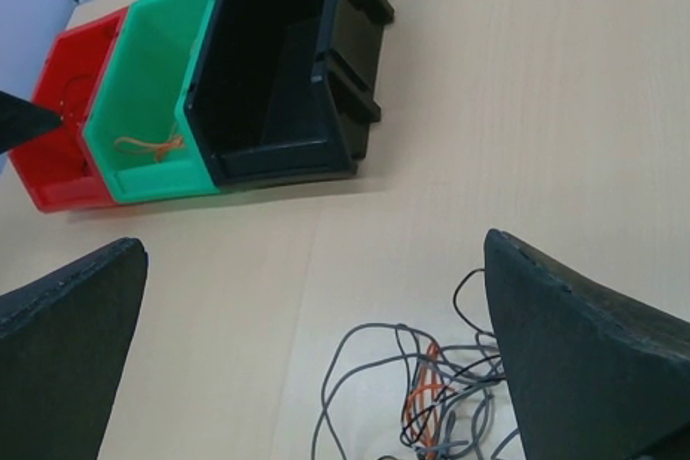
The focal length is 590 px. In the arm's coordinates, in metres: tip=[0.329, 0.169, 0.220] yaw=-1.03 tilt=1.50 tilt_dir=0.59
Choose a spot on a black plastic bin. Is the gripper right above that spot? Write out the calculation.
Black plastic bin: at (281, 109)
Where the gripper would land: (543, 405)
Offset right in the picture ≈ -0.154 m
Offset up in the picture ≈ 0.245 m
Picture right, in the arm's axes = (cos(yaw), sin(yaw)) = (cos(-1.03), sin(-1.03)) = (0.515, -0.857)
Picture up, in the arm's axes = (-sin(yaw), cos(yaw)) = (0.857, 0.515)
Move = offset right × picture right + offset up × picture up = -0.154 × (0.515, -0.857) + 0.245 × (0.857, 0.515) = (0.131, 0.258) m
Target = tip + move = (0.329, 0.169) + (0.131, 0.258) = (0.460, 0.427) m
Length of the move = √(0.131² + 0.258²) = 0.289 m
Lined up (within 0.02 m)? 0.289 ≥ 0.02, so no
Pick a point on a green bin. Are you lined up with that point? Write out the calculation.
Green bin: at (137, 133)
Where the gripper would land: (543, 405)
Offset right in the picture ≈ -0.288 m
Offset up in the picture ≈ 0.258 m
Picture right, in the arm's axes = (cos(yaw), sin(yaw)) = (cos(-1.03), sin(-1.03)) = (0.515, -0.857)
Picture up, in the arm's axes = (-sin(yaw), cos(yaw)) = (0.857, 0.515)
Move = offset right × picture right + offset up × picture up = -0.288 × (0.515, -0.857) + 0.258 × (0.857, 0.515) = (0.073, 0.380) m
Target = tip + move = (0.329, 0.169) + (0.073, 0.380) = (0.402, 0.549) m
Length of the move = √(0.073² + 0.380²) = 0.387 m
Lined up (within 0.02 m)? 0.387 ≥ 0.02, so no
